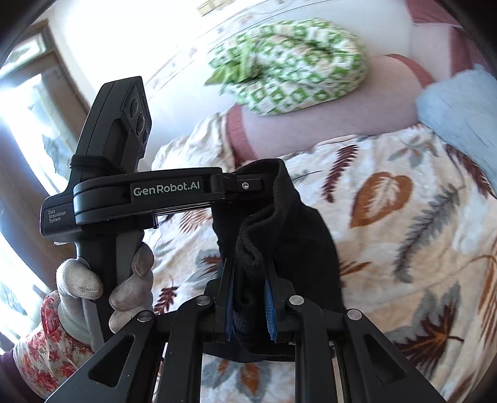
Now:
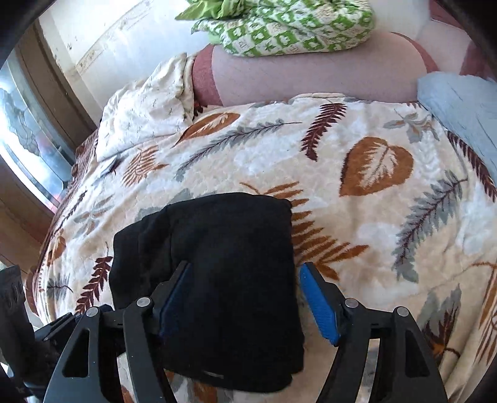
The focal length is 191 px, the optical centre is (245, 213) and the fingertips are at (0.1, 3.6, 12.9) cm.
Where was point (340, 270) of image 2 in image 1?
[347, 281]
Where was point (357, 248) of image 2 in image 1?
[362, 264]
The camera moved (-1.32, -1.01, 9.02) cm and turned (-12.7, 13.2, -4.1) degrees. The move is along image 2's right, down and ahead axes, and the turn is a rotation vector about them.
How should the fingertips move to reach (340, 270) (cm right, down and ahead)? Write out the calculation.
Same point in image 1: (347, 281)
Lens distortion: too large to triangulate
Estimated depth ~ 14.7 cm
Right of the camera ~ 8.3 cm
Down from the camera ~ 5.0 cm
Offset = (right, down, depth) - fingertips = (8.3, 5.0, 14.7) - (0.1, 3.6, 12.9) = (8.2, 1.4, 1.8) cm
Between the fingers? no
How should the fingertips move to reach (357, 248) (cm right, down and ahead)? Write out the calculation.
Same point in image 1: (362, 264)
Lens distortion: too large to triangulate
Estimated depth ~ 16.4 cm
Right of the camera ~ 11.2 cm
Down from the camera ~ 3.5 cm
Offset = (right, down, depth) - fingertips = (11.2, 3.5, 16.4) - (0.1, 3.6, 12.9) = (11.1, -0.1, 3.5) cm
Between the fingers? no
